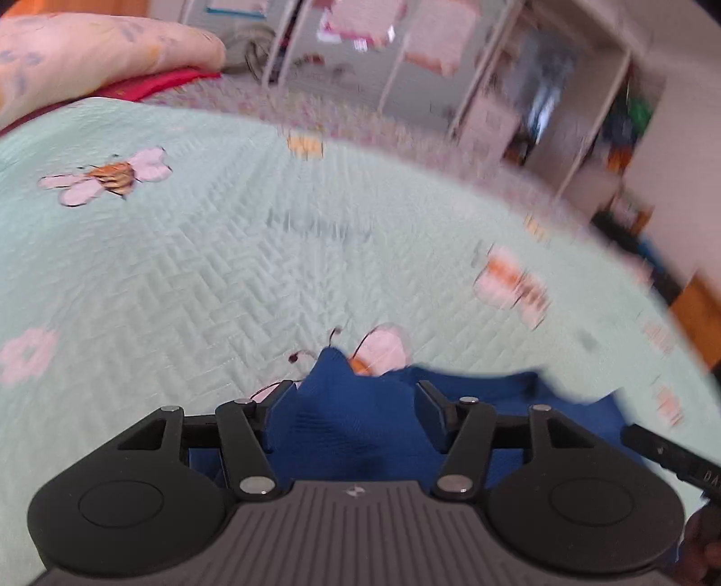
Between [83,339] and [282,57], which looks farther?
[282,57]

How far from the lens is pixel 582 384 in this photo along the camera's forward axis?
32.9 cm

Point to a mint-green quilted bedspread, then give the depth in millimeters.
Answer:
(225,270), 271 millimeters

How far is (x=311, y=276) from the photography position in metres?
0.306

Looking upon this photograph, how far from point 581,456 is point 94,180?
467 mm

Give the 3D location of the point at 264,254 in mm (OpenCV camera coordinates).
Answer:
(-85, -48, 306)

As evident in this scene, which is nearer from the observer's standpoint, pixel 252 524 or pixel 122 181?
pixel 252 524

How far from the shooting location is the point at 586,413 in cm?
24.2

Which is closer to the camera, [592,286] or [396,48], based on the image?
[592,286]

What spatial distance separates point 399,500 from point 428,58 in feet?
7.915

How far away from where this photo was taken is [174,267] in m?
0.251

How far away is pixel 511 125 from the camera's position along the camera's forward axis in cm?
201.1

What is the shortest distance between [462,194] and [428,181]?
3.31 inches

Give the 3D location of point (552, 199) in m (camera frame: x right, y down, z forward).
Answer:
(0.894, -0.484, 1.276)

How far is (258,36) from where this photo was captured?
1.545m

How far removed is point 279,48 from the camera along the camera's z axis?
1623mm

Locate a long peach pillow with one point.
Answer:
(90, 49)

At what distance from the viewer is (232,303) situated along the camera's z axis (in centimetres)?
24.9

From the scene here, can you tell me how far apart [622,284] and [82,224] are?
46.01 inches
